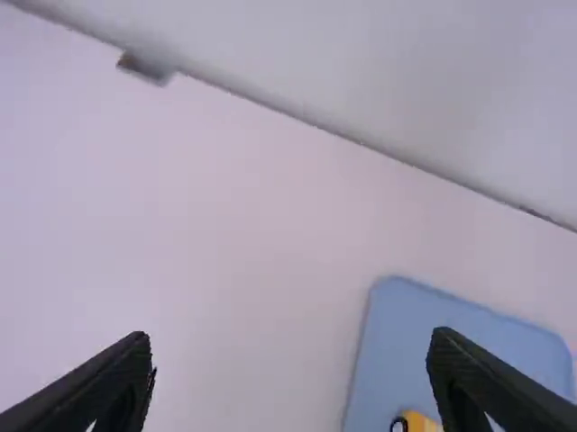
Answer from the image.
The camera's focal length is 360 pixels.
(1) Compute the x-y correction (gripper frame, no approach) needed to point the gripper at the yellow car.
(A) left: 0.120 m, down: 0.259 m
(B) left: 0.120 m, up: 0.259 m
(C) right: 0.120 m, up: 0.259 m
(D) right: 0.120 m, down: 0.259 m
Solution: (D)
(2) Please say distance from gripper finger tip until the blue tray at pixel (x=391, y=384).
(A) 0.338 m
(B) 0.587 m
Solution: (A)
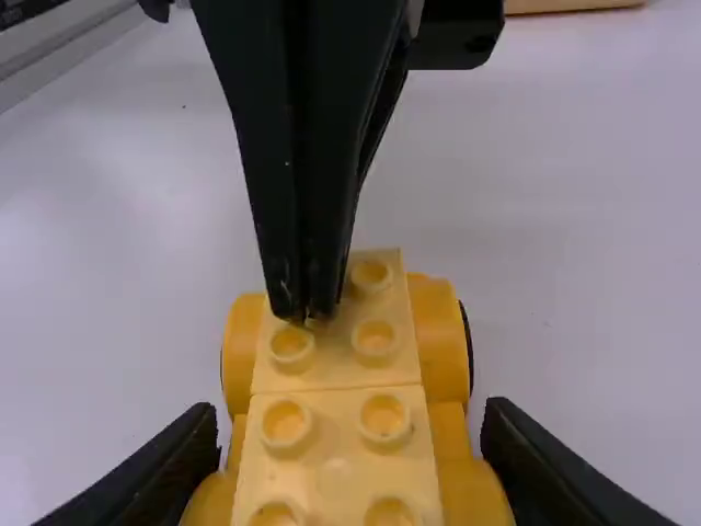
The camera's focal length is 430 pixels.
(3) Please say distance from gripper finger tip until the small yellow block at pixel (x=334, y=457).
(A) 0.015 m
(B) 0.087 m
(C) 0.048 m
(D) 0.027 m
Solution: (D)
